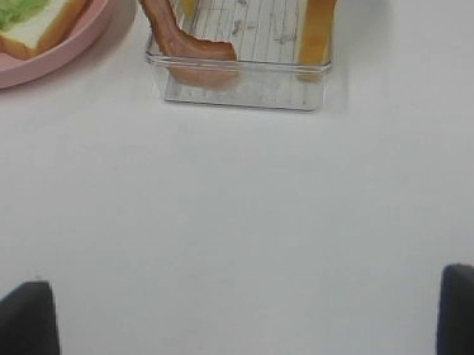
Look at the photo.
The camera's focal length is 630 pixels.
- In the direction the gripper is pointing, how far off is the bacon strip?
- 35.8cm.
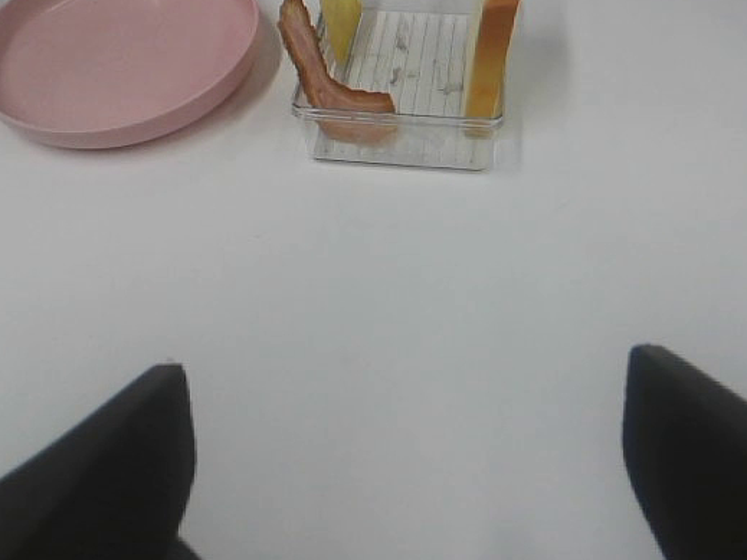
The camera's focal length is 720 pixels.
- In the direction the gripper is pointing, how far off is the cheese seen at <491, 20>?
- 33.0cm.
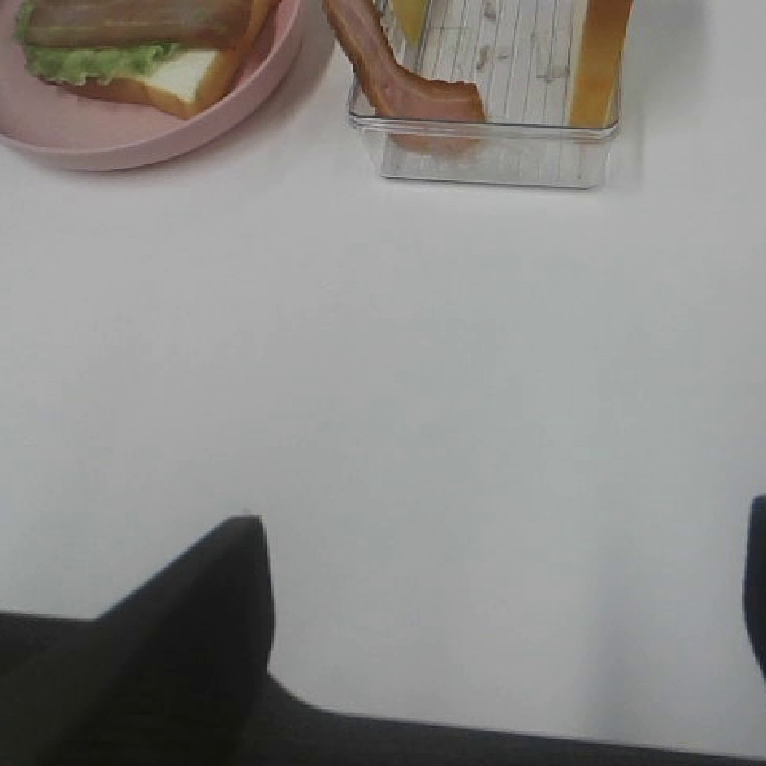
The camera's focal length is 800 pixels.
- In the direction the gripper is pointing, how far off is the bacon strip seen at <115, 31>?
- 37.8cm.
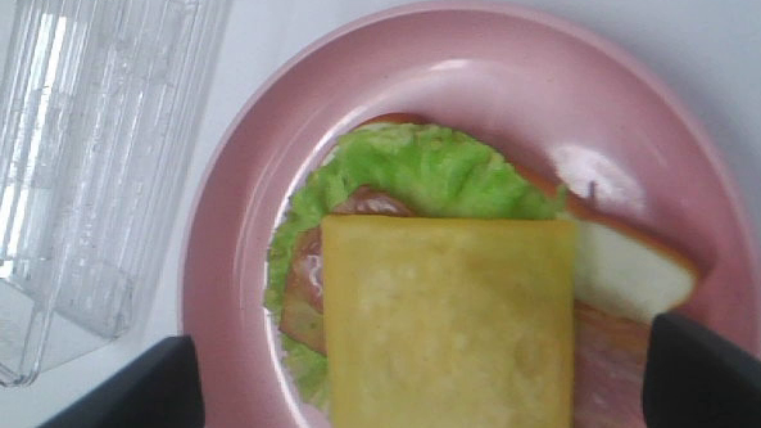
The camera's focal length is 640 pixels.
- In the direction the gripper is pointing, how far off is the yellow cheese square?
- 8.0cm.
